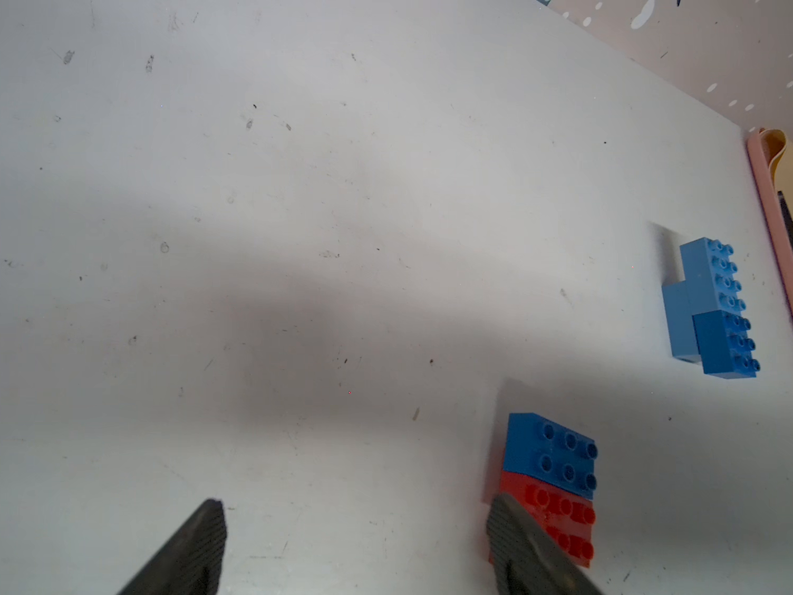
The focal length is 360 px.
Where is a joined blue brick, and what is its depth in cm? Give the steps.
Pixel: (712, 286)
Endpoints: (703, 238), (718, 310)
Span in pixels = sqrt((718 - 703)^2 + (310 - 238)^2) = 74 px
Real span ≈ 6.2 cm
Depth = focal length * real span / span in pixels = 360 * 6.2 / 74 = 30.2 cm
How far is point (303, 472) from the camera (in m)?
0.189
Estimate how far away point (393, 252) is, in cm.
24.3
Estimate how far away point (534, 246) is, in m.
0.292
